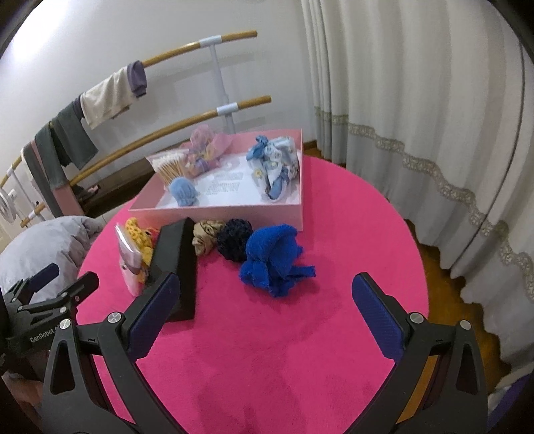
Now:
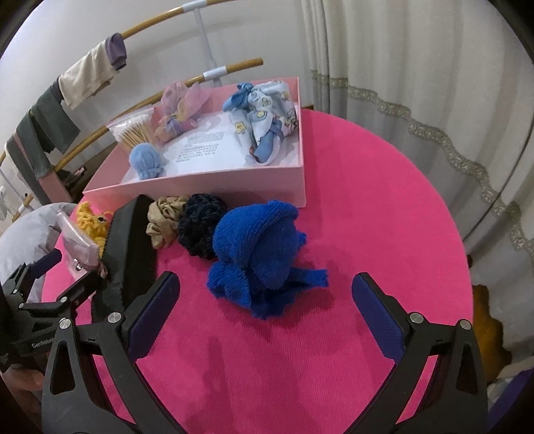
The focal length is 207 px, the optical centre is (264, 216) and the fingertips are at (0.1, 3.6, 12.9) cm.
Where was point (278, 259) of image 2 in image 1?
[286, 258]
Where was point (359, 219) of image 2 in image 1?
[339, 239]
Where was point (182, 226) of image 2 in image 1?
[222, 239]
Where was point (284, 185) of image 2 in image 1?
[288, 216]
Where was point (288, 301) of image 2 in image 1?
[290, 286]
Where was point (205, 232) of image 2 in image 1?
[239, 243]
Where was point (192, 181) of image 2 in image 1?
[222, 211]
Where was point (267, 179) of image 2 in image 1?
[276, 212]
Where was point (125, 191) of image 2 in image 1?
[166, 213]
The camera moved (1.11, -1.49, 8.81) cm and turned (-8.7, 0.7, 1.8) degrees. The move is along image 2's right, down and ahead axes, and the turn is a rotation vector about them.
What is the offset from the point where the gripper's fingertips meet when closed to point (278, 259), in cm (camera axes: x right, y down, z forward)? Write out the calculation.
In image 1: (286, 258)
Lens distortion: small
Corrected for the turn = (286, 258) rotated by (8.7, -0.7, -1.8) degrees = (284, 225)
Shift in y = 225 - 259 = -34 px
Pixels from centre = 225 - 216 = 9 px
Depth = (focal length × move down - pixels from centre × move ahead) / shift = (207 × (-1.49) - 9 × 8.81) / (-34) = (-308.43 - 79.29) / (-34) = -387.72 / (-34) = 11.4 cm
Right of the camera = (x - centre x) × depth / focal length = (278 - 264) × 11.4 / 207 = 0.8 cm
Down from the camera = (y - centre y) × depth / focal length = (259 - 216) × 11.4 / 207 = 2.4 cm
From the fingertips = (right, down, depth) - fingertips = (0.8, 2.4, 11.4) - (0.1, 3.6, 12.9) = (0.7, -1.2, -1.5) cm
Would the fingertips close on that exact spot? maybe
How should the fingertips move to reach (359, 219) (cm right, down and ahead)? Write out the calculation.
In image 1: (339, 239)
Lens distortion: too large to triangulate
Depth ≈ 16.2 cm
Right of the camera ≈ 8.0 cm
Down from the camera ≈ 0.3 cm
From the fingertips = (right, down, depth) - fingertips = (8.0, 0.3, 16.2) - (0.1, 3.6, 12.9) = (7.9, -3.3, 3.3) cm
Would the fingertips close on that exact spot? no
